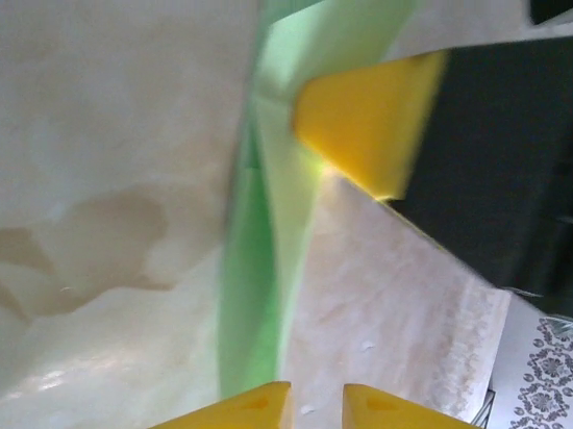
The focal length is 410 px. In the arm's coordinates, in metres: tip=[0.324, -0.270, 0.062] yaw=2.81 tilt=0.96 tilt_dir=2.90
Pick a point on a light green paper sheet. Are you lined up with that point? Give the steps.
Light green paper sheet: pixel (337, 35)
Spot straight below the gripper: (183, 334)
Error right in the picture: about 0.073 m
Error up in the picture: about 0.085 m
Picture right, in the arm's axes = (cos(yaw), sin(yaw)) = (cos(2.81), sin(2.81)) = (-0.946, 0.326)
Picture up, in the arm's axes = (-sin(yaw), cos(yaw)) = (-0.326, -0.946)
Move = error right * picture right + error up * picture up = 0.073 * (-0.946, 0.326) + 0.085 * (-0.326, -0.946) = (-0.097, -0.057) m
Goal = tip + move = (0.324, -0.270) + (-0.097, -0.057) = (0.227, -0.327) m
Distance to move = sqrt((-0.097)^2 + (-0.057)^2) = 0.113 m
Lined up (within 0.02 m)? 0.113 >= 0.02, so no
